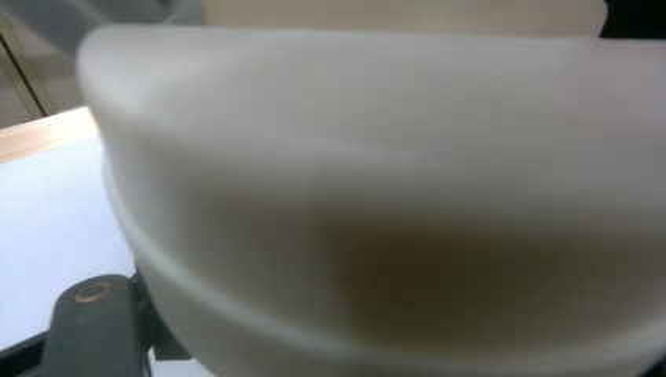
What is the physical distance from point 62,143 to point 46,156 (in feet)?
0.213

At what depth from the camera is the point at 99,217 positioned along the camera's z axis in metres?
0.176

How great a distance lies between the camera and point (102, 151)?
0.223 meters

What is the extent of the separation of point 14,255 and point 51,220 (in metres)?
0.023

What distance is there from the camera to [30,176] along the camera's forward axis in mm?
200

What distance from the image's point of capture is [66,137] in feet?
0.906

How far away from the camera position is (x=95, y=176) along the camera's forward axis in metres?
0.202

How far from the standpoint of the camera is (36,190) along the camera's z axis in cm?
19.0

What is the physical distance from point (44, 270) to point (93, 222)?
31 millimetres

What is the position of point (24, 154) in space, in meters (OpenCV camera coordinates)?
(-0.234, -0.026, 0.256)

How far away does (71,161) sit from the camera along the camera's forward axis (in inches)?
8.39

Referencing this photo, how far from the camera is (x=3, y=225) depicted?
0.170 metres

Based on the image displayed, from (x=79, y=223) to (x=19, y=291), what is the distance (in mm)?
40

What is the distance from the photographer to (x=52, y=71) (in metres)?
1.053

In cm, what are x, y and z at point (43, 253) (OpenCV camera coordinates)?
(-13.5, 3.0, 15.7)

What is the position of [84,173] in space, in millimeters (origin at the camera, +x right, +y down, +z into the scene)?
(-150, -9, 204)
